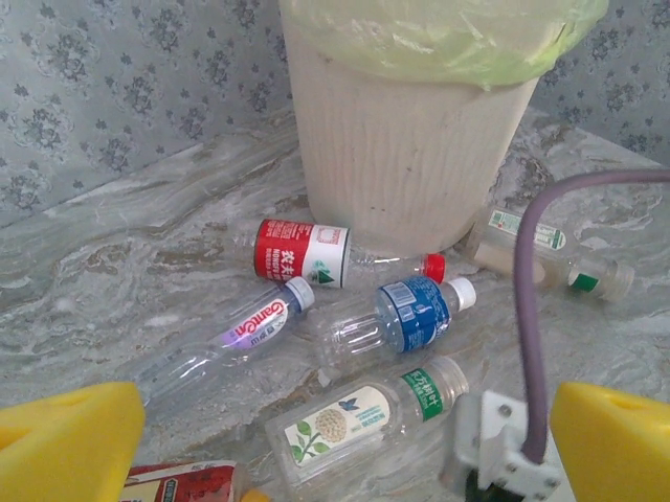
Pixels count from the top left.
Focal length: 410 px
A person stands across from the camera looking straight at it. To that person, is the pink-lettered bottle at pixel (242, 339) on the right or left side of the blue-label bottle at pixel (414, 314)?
right
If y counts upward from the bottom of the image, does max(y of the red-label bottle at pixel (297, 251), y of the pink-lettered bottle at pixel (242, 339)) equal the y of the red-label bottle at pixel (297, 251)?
yes
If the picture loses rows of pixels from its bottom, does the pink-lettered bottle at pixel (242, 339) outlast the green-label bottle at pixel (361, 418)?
yes
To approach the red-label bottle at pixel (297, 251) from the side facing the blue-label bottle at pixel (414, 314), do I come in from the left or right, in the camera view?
right
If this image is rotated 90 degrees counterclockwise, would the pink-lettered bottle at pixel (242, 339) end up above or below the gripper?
below
